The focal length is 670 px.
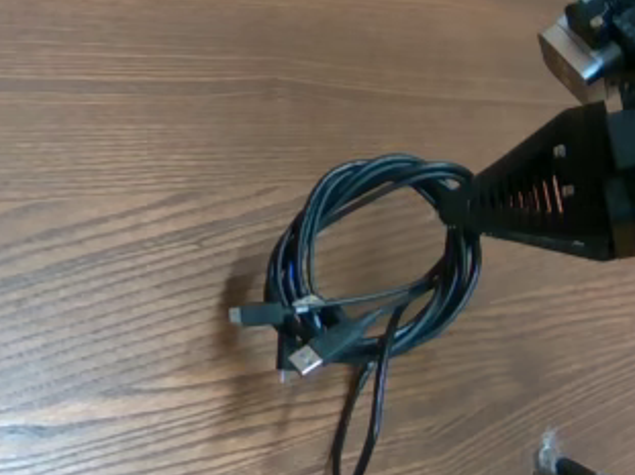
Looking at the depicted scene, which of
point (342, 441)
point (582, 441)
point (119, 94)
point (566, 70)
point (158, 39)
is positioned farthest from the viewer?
point (582, 441)

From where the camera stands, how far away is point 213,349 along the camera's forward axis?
0.394m

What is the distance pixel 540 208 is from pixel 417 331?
85 millimetres

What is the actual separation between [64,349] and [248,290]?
13.0 cm

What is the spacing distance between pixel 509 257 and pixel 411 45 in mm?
241

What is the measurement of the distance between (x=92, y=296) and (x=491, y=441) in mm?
298

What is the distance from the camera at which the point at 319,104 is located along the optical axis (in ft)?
1.859

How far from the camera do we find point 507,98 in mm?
752

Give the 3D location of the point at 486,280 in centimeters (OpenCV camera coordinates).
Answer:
(13.7, 3.6, 57.6)

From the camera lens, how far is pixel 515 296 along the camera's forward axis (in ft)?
1.923

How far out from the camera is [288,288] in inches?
13.94

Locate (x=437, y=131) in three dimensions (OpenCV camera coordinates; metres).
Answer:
(0.109, -0.099, 0.646)

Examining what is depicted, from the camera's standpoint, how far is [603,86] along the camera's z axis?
1.211ft

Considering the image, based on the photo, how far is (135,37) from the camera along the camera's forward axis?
0.483m

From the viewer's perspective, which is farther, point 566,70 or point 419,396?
point 419,396

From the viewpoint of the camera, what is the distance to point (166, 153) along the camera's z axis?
0.446m

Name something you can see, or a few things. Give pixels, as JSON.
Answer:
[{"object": "cables", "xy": [376, 270]}]

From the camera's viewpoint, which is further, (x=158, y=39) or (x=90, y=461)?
(x=158, y=39)
